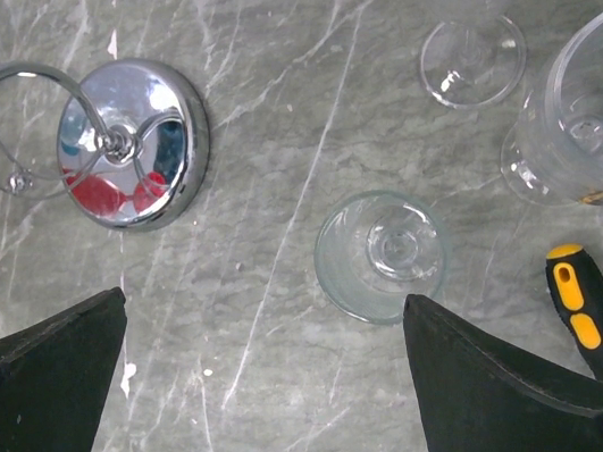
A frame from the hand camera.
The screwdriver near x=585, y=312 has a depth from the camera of 29.8 cm.
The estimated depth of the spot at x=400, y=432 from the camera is 36.0 cm.
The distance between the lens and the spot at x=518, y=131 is 33.4 cm.
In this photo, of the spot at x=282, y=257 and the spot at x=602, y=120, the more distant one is the spot at x=282, y=257.
